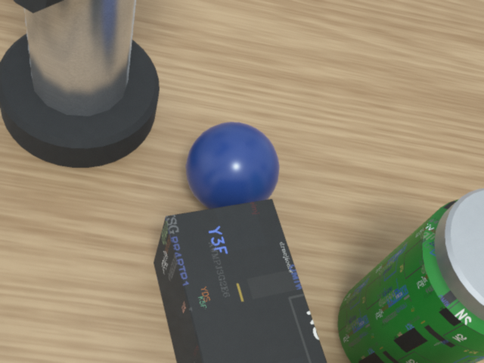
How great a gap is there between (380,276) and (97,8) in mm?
228

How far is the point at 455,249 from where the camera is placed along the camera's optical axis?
308mm

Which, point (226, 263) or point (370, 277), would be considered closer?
point (226, 263)

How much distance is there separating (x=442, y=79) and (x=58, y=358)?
1.360 ft

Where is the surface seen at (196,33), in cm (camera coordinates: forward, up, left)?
(54.4, 12.9, 4.0)

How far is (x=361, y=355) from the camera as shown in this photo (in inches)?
16.03

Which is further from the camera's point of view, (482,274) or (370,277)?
(370,277)

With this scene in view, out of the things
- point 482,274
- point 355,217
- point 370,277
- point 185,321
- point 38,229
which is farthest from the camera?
point 355,217

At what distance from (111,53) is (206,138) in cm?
8.4

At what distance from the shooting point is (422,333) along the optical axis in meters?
0.343

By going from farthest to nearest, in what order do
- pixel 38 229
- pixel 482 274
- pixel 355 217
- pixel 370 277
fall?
pixel 355 217 > pixel 38 229 > pixel 370 277 > pixel 482 274

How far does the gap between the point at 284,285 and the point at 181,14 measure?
0.953 ft

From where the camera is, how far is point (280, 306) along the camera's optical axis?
35.7 centimetres

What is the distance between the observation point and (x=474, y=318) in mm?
311

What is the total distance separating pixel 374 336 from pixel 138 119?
0.219 m

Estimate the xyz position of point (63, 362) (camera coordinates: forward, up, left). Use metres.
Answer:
(0.389, -0.113, 0.111)

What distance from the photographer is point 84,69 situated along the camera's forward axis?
39.4cm

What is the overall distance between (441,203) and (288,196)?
131 mm

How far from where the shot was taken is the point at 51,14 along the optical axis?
1.164ft

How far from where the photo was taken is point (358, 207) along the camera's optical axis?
1.618ft

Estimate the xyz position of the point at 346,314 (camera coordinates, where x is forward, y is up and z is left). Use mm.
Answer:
(421, -90, -71)

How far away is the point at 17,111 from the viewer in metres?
0.428

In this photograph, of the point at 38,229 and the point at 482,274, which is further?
the point at 38,229
